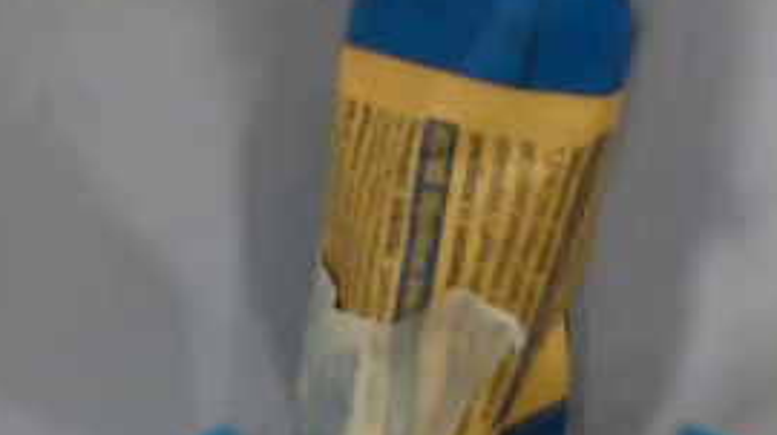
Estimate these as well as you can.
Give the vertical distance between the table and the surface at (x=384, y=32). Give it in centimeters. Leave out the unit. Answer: 2.5
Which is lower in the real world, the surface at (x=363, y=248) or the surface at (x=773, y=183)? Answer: surface at (x=773, y=183)
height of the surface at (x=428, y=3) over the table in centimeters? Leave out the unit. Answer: 2.7
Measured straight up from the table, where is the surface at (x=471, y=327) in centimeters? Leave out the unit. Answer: 3.4
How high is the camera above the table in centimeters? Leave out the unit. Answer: 20.2
